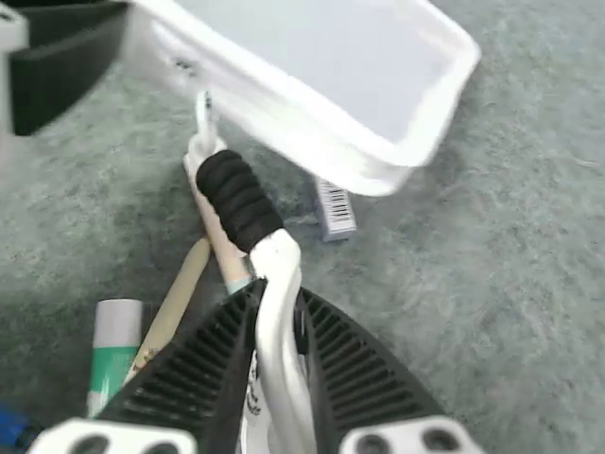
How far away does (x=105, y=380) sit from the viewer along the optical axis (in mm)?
190

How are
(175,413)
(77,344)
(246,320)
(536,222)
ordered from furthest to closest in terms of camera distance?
(536,222), (77,344), (246,320), (175,413)

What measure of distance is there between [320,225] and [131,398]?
0.548ft

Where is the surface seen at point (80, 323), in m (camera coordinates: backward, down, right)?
(-0.211, 0.047, -0.114)

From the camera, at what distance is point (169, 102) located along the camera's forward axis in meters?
0.261

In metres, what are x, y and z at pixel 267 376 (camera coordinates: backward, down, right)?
(-0.118, 0.041, -0.012)

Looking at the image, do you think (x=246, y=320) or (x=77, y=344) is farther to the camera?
(x=77, y=344)

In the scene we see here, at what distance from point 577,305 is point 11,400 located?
301 millimetres

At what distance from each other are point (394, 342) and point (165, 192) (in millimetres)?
150

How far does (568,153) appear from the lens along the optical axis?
29.1cm

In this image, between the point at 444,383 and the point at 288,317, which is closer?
the point at 288,317

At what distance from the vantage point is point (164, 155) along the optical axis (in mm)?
248

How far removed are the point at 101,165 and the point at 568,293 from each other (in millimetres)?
280

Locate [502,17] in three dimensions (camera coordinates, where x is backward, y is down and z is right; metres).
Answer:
(-0.334, -0.164, 0.149)

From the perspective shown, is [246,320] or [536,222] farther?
[536,222]

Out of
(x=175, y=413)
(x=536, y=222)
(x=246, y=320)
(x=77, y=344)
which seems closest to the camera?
(x=175, y=413)

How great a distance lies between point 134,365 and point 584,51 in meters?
0.381

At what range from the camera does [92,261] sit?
0.222 metres

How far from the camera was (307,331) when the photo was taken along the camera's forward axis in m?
0.113

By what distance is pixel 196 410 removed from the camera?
83mm

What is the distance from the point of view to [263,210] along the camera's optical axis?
135 mm

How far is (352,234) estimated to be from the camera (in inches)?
9.34

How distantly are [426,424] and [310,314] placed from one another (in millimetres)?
49
